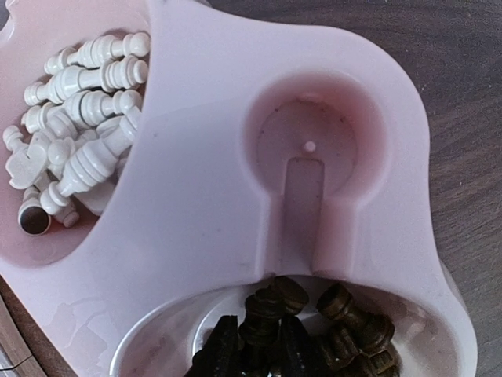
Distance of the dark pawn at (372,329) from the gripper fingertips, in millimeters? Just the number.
43
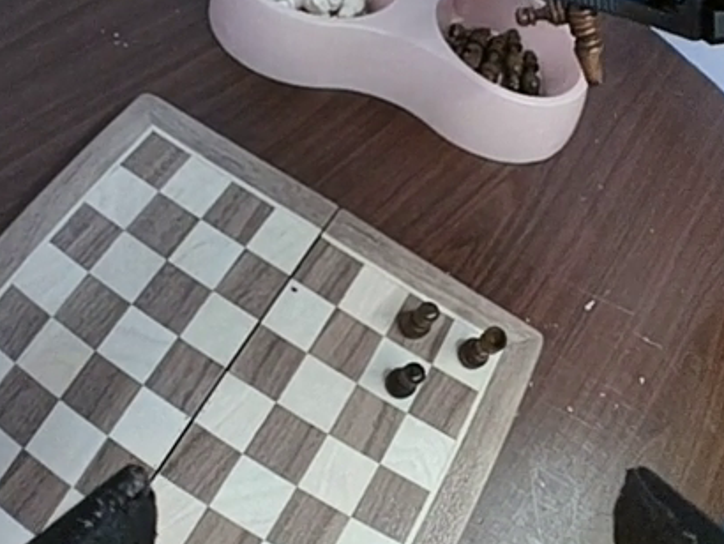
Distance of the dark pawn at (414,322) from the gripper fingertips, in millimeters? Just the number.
211
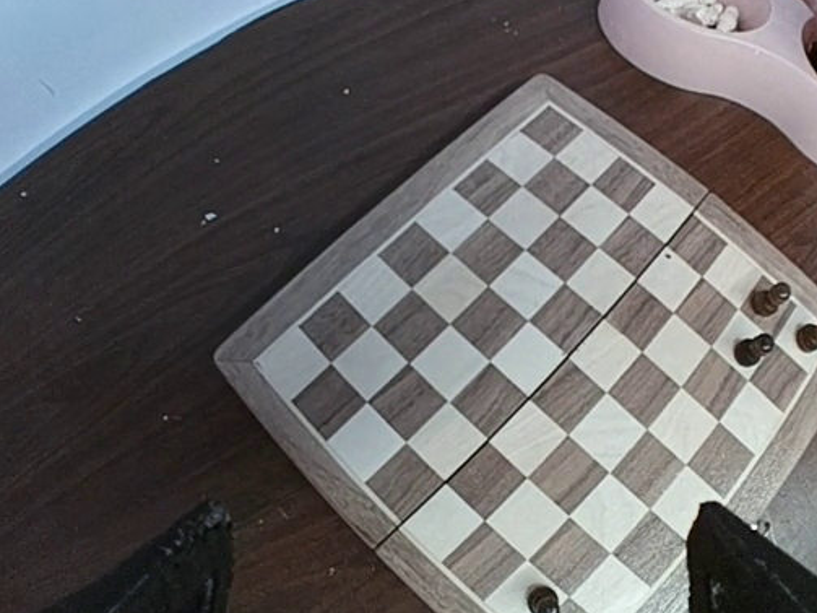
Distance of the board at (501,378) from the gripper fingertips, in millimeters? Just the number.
191
